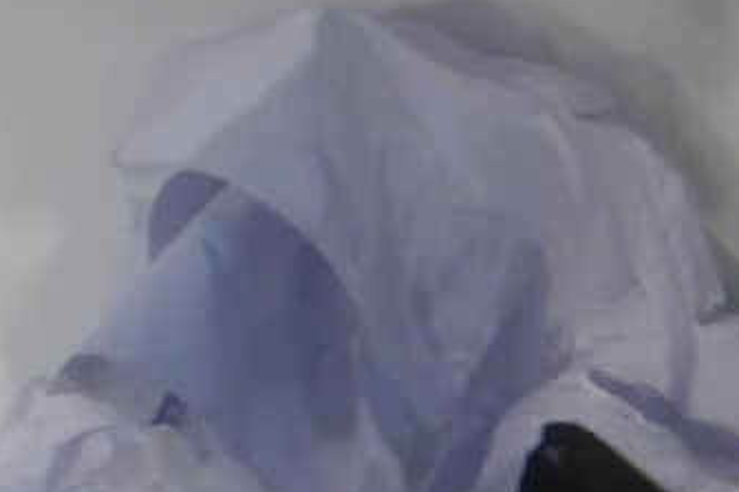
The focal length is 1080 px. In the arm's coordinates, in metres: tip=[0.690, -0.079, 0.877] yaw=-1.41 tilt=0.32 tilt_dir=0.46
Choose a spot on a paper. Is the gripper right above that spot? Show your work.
Paper: pixel (395, 409)
Spot straight below the gripper: (234, 456)
Error right in the image ≈ 0.019 m
Error up in the image ≈ 0.003 m
Image right, in the arm's axes = (cos(yaw), sin(yaw)) = (cos(-1.41), sin(-1.41)) = (0.160, -0.987)
Image up, in the arm's axes = (-sin(yaw), cos(yaw)) = (0.987, 0.160)
Move = error right × image right + error up × image up = 0.019 × (0.160, -0.987) + 0.003 × (0.987, 0.160) = (0.006, -0.018) m
New position = tip + move = (0.690, -0.079) + (0.006, -0.018) = (0.696, -0.097) m
Distance to move = √(0.006² + (-0.018)²) = 0.019 m
Lined up (within 0.02 m)? 0.019 < 0.02, so yes
